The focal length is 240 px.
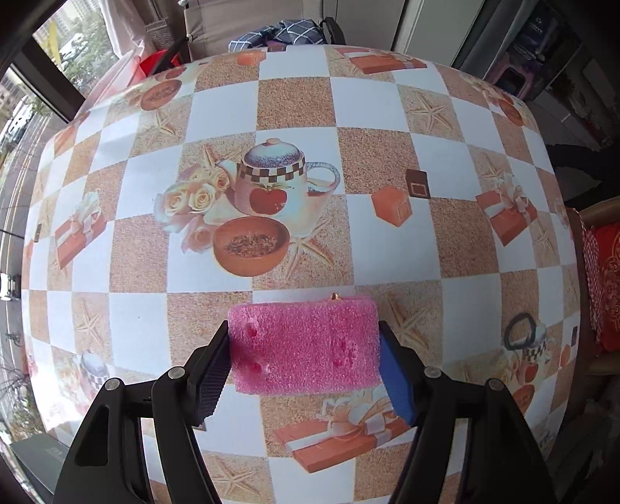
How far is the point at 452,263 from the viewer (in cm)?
15.3

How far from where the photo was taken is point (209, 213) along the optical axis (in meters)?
0.16

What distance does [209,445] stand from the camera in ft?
0.44

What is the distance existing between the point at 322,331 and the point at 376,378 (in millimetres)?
36

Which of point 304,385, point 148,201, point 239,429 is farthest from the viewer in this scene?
point 148,201

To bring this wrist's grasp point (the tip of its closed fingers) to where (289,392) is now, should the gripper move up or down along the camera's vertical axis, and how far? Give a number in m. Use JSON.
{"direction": "down", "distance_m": 0.024}

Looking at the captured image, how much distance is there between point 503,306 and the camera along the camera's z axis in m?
0.15

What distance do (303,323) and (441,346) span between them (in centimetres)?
11.3

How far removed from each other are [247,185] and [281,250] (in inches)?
2.18

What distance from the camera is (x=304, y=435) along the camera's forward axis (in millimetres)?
135

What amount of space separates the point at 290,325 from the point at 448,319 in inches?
4.71

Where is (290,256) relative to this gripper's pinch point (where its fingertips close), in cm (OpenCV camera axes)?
(-0.9, -4.0, 2.3)

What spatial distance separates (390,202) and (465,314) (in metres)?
0.10

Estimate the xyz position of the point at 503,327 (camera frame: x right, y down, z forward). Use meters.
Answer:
(0.170, 0.053, 0.144)

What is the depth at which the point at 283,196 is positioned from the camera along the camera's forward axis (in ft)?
0.53

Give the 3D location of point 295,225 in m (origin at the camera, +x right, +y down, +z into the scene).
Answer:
(-0.006, -0.026, 0.157)

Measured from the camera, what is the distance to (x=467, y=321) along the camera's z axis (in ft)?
0.48

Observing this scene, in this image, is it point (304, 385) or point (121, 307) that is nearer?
point (304, 385)

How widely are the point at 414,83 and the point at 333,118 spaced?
110 mm

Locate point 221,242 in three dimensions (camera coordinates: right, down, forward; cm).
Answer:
(-5.6, -1.5, 15.6)

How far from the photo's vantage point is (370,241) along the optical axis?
15.5 centimetres

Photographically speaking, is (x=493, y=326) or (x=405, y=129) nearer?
(x=493, y=326)

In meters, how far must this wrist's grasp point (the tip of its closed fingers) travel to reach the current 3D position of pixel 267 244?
0.06

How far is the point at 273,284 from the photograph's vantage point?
0.497 ft

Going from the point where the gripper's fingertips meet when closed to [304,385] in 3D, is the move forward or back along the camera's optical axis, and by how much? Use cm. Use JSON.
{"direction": "back", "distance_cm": 3.2}

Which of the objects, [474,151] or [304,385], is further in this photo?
[474,151]

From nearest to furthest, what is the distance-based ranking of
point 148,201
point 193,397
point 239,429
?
point 193,397, point 239,429, point 148,201
